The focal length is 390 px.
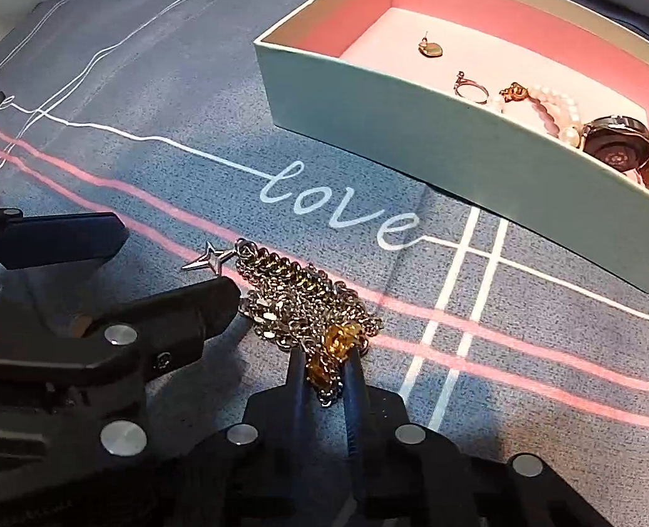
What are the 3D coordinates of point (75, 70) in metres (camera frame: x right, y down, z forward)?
(-0.212, -0.165, 0.247)

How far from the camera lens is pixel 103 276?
14.0cm

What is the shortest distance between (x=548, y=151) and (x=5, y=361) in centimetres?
15.2

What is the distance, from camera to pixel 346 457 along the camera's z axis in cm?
10.8

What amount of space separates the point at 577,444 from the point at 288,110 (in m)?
0.178

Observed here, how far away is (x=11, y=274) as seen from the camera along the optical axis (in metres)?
0.143

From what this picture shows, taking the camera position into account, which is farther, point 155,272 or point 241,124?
point 241,124

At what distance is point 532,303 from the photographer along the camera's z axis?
5.04 inches

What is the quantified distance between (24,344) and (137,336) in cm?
2.5

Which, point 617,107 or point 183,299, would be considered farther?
point 617,107

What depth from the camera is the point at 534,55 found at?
195 mm

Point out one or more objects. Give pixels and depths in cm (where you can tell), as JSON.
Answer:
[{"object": "chain necklace", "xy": [303, 303]}, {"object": "box", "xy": [479, 150], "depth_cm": 12.5}]

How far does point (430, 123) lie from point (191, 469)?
0.419 feet

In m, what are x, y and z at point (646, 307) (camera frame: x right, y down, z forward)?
(0.136, 0.019, 0.119)

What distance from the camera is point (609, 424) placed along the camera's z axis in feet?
0.329

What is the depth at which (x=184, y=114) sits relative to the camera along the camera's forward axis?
18.5cm

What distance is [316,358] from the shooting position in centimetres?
11.9

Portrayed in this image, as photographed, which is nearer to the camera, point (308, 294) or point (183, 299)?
point (183, 299)
